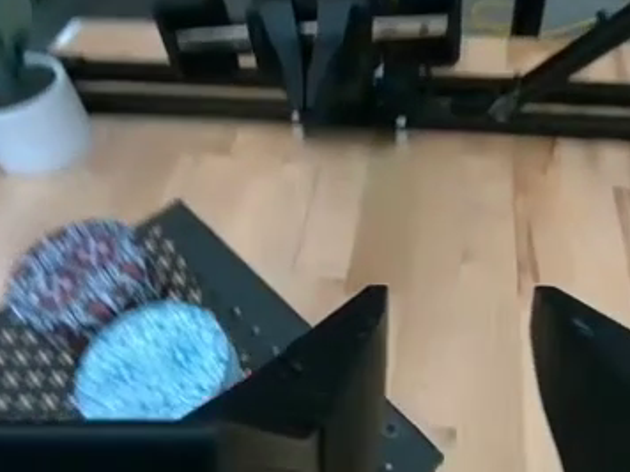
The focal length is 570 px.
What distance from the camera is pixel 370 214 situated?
519mm

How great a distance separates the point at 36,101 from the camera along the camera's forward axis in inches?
22.01

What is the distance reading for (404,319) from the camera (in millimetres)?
447

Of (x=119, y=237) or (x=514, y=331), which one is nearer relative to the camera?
(x=119, y=237)

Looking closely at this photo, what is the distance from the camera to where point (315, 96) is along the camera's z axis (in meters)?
0.324

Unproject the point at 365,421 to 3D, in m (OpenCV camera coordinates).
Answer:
(0.007, 0.026, 0.082)

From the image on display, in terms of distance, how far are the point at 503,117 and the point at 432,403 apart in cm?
29.3

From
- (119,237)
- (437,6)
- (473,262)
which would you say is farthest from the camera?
(473,262)

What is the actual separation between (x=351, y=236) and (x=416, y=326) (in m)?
0.105

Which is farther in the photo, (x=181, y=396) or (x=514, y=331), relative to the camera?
(x=514, y=331)

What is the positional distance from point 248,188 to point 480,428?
30.4 centimetres

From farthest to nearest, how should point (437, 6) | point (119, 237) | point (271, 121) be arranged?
point (271, 121) > point (437, 6) > point (119, 237)

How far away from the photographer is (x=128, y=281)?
0.282 m

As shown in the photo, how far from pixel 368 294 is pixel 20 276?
0.786 feet

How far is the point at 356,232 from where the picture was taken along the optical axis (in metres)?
0.508

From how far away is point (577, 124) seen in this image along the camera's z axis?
1.767ft

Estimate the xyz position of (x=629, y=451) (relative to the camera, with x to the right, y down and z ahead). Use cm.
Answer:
(3.8, 2.6, 6.5)

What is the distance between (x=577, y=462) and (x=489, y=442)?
0.326 m

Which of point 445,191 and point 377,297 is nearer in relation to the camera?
point 377,297

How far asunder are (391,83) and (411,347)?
273mm

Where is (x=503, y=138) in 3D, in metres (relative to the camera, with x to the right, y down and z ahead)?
(0.192, -0.099, 0.559)

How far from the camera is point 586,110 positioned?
0.557 meters

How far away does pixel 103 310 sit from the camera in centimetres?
27.5
